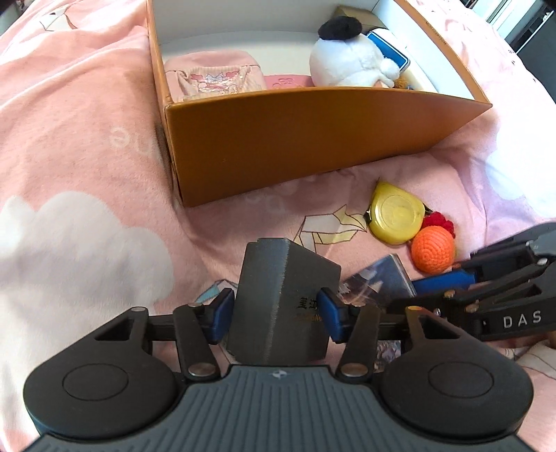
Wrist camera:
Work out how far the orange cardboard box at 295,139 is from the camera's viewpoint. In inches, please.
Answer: 5.7 in
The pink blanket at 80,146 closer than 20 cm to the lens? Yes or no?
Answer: Yes
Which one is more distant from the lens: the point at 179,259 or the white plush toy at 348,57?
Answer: The white plush toy at 348,57
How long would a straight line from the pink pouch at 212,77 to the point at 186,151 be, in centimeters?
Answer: 10.8 cm
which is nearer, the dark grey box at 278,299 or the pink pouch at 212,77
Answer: The dark grey box
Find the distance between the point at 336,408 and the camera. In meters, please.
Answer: 0.047 m
